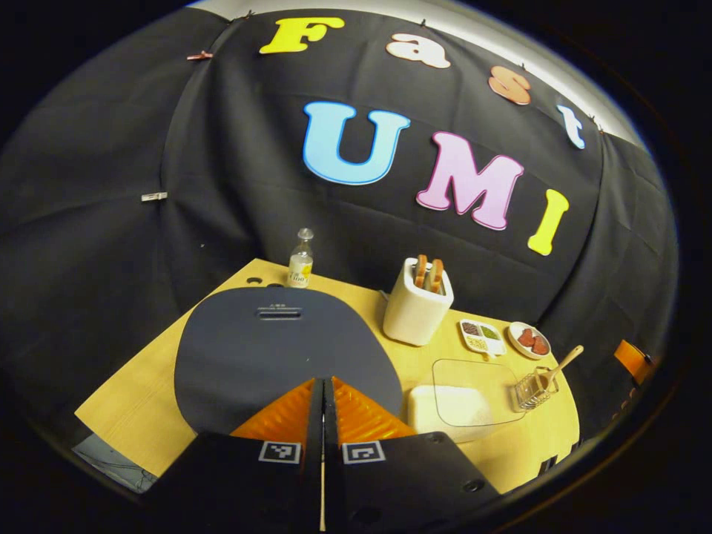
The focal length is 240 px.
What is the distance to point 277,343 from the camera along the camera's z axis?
0.22m

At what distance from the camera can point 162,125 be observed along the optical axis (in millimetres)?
462

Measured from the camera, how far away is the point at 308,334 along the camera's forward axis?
0.811 feet

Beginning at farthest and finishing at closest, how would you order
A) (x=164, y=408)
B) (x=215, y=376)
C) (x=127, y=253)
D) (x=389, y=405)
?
(x=127, y=253), (x=164, y=408), (x=389, y=405), (x=215, y=376)

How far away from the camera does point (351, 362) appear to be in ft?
0.74

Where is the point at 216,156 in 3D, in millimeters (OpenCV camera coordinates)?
(-456, -439, 623)

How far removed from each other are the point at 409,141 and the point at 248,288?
0.66 metres

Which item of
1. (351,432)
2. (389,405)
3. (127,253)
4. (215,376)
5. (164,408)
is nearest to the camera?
(351,432)

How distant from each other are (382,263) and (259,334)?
0.60 metres

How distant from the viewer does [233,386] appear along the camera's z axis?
0.522 ft

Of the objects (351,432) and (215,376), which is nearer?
(351,432)

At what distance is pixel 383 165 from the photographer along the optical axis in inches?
26.11

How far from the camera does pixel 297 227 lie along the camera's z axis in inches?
29.09

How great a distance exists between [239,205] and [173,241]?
305 mm

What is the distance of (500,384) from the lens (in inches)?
17.45

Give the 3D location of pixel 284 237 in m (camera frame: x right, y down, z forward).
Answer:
(-0.232, -0.110, 0.743)

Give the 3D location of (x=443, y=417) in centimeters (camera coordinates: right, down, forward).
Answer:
(17.2, 30.6, 32.8)

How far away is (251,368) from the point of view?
184 mm

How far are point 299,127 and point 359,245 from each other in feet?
1.59

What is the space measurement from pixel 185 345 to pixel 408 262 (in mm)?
556

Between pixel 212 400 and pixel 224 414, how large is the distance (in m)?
0.02

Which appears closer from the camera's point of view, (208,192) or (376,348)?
(376,348)

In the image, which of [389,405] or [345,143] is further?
[345,143]
